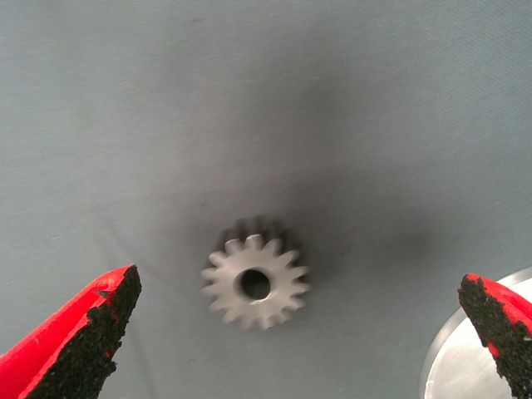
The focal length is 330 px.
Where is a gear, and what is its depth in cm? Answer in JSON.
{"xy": [250, 268], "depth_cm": 13.1}
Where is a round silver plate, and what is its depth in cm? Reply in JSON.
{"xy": [459, 367], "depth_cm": 16.7}
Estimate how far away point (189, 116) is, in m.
0.14
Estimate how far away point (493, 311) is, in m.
0.08
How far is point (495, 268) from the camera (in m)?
0.16
